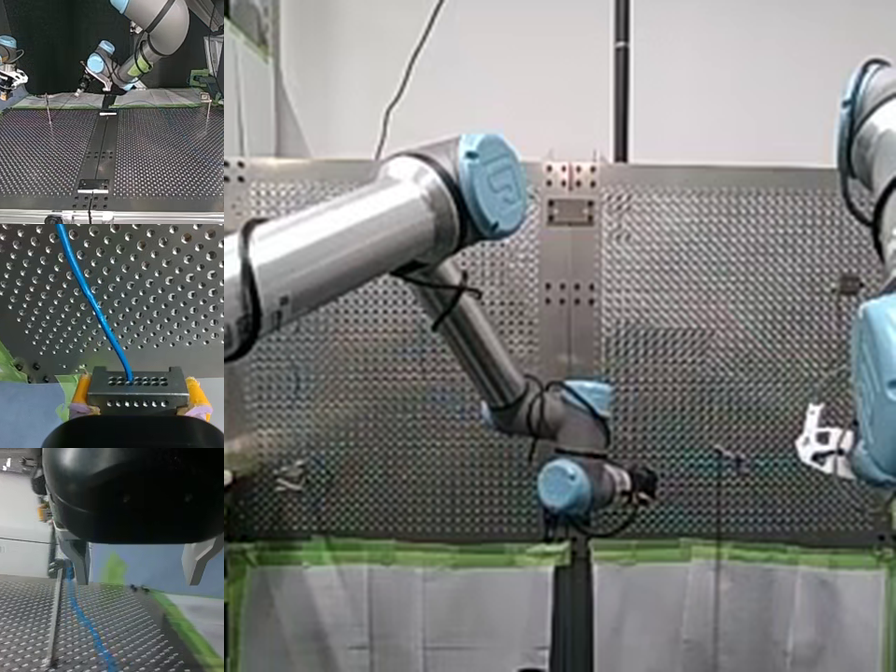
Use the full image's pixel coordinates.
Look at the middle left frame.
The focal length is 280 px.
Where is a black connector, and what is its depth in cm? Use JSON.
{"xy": [136, 387], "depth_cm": 11.8}
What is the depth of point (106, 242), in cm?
26.0
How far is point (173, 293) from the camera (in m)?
0.290
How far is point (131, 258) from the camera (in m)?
0.269
